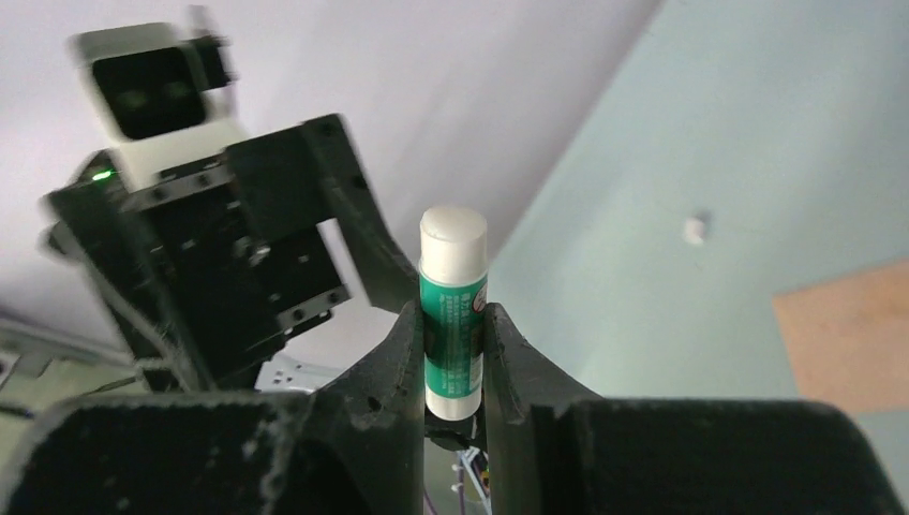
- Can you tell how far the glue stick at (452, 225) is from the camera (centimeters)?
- 11.9 centimeters
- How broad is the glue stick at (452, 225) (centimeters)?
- 1.6 centimeters
